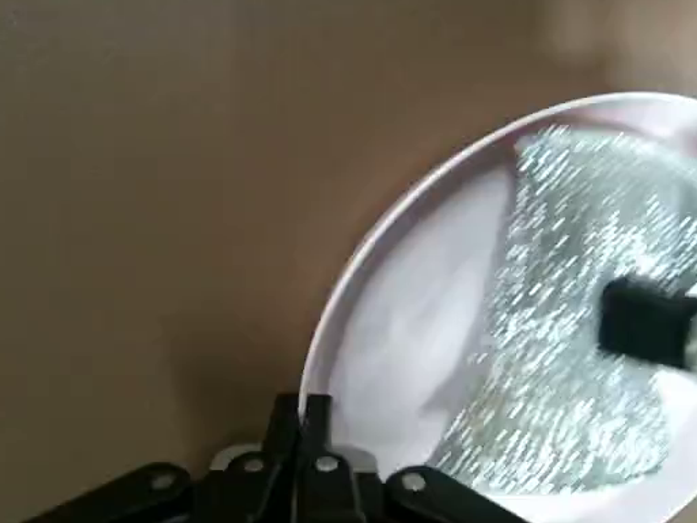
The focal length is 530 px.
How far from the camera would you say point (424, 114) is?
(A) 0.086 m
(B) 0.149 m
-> B
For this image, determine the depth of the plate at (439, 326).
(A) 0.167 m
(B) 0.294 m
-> A
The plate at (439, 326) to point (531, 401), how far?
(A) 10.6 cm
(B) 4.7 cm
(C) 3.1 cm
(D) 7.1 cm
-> B
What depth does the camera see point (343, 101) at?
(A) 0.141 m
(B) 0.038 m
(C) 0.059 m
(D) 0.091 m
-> A
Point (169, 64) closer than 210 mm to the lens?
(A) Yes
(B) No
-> A
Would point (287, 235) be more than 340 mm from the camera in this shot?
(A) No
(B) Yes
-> A
